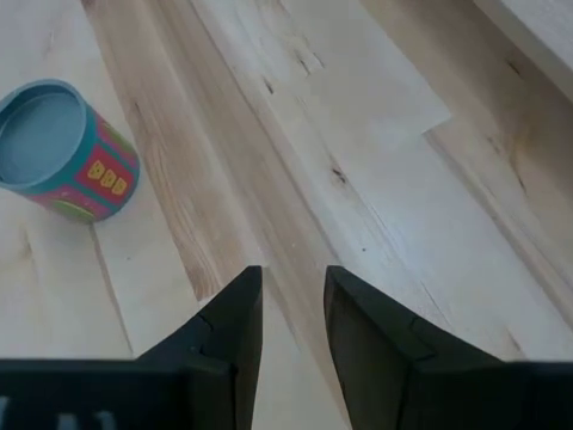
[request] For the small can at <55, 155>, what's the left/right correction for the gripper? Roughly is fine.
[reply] 0.12 m left
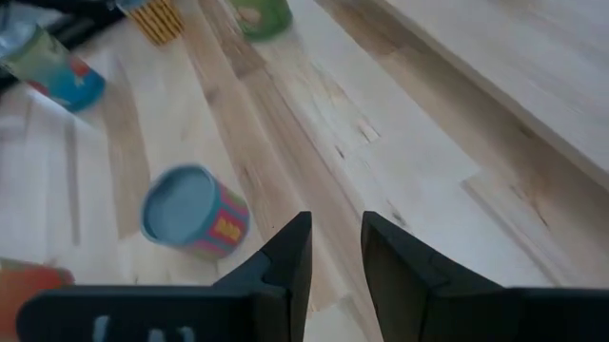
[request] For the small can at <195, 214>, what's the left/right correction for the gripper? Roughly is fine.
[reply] 0.09 m left
